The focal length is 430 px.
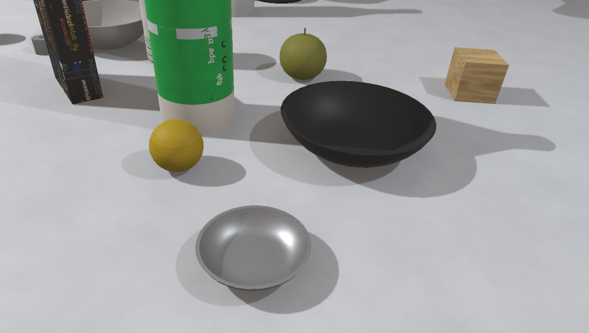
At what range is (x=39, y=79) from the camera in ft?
1.94

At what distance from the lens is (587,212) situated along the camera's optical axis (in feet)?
1.37

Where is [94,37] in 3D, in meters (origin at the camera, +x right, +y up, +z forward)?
(-0.299, 0.193, 0.644)

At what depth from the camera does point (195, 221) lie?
37.7 centimetres

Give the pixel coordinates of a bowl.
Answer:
(358, 123)

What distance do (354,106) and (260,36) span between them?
0.33 m

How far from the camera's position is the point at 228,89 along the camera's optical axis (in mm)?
487

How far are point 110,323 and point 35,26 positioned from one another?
68.4 centimetres

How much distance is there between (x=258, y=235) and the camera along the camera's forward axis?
1.184 ft

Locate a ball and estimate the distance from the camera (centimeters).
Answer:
[176, 145], 40.1 centimeters

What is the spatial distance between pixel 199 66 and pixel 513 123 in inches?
15.86

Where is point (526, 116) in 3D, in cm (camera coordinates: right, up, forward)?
(31.1, 6.8, 57.8)

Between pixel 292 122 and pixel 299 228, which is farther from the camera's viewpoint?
pixel 292 122

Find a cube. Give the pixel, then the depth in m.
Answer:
(476, 75), 0.581 m

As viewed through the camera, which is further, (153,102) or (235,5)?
(235,5)

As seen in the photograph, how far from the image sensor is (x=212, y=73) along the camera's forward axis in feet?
1.50

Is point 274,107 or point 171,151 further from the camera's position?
point 274,107

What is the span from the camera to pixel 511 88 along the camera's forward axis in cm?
65.2

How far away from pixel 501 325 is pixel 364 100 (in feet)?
1.01

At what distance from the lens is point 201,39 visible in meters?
0.43
